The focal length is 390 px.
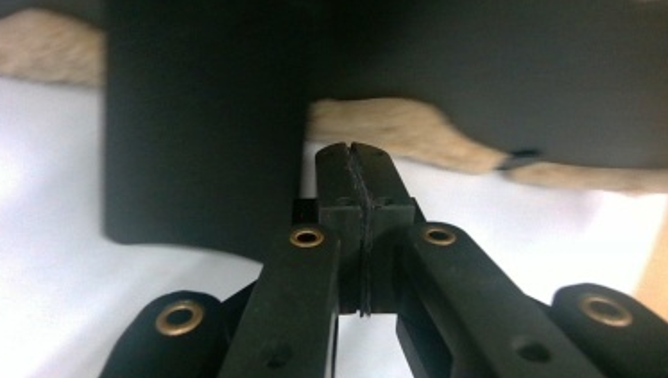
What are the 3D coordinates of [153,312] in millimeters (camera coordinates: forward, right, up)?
(63, -30, -21)

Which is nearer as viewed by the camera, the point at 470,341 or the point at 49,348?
the point at 470,341

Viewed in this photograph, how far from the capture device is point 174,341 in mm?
58

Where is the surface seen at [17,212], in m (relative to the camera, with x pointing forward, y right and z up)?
(0.129, -0.108, -0.008)

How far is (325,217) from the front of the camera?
8.7 centimetres

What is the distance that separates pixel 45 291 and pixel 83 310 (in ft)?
0.045

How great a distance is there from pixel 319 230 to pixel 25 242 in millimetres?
110

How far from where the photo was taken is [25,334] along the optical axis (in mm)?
117

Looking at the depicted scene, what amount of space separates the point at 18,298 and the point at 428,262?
5.09 inches

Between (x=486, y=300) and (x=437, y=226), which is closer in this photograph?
(x=486, y=300)

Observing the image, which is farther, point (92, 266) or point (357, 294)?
point (92, 266)

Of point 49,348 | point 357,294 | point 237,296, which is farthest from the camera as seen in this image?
point 49,348

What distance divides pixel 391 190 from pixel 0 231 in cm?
13.0

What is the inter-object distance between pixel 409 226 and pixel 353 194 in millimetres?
15

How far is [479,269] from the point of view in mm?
70

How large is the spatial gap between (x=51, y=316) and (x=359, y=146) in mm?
112

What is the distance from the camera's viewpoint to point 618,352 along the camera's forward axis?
0.056 metres

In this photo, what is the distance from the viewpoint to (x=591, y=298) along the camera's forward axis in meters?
0.066

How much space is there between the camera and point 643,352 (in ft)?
0.185

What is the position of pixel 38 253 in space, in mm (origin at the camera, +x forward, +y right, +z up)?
(126, -99, -22)

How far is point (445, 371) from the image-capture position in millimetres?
71

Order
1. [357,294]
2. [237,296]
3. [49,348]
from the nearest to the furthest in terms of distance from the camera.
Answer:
[237,296] → [357,294] → [49,348]

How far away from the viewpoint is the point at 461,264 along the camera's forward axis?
0.071m
